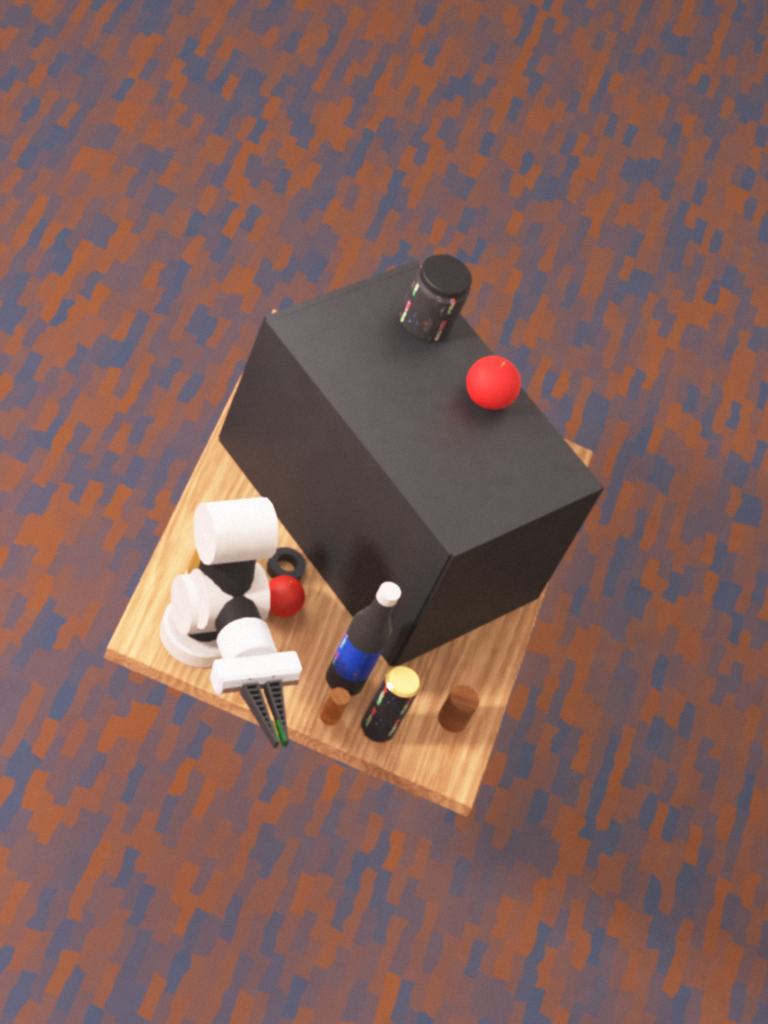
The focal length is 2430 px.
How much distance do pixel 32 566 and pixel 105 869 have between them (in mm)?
629

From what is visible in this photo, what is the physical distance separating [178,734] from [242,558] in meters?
1.047

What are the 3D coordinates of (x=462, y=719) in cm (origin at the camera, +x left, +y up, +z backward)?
(-11.5, -30.4, -355.7)

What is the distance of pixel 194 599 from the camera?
3429 millimetres

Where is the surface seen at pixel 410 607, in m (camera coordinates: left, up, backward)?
(-0.039, -0.139, -3.525)

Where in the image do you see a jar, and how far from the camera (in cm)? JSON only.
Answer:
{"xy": [436, 297], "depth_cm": 356.2}

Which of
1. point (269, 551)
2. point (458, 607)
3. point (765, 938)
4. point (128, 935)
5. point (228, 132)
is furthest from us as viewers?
point (228, 132)

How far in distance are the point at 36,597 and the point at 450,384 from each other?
115.3 centimetres

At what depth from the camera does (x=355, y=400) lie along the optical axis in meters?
3.523

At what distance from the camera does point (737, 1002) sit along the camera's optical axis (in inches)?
170.83

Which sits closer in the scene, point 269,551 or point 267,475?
point 269,551

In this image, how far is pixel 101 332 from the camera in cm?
484.3

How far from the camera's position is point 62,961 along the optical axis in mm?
4004

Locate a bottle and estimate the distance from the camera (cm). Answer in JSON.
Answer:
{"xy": [363, 642], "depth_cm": 346.2}

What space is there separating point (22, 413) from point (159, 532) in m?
0.361

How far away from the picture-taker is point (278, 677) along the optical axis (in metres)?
3.357

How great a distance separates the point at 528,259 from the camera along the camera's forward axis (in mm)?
5328

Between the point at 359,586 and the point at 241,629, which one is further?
the point at 359,586

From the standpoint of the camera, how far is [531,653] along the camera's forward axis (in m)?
4.675
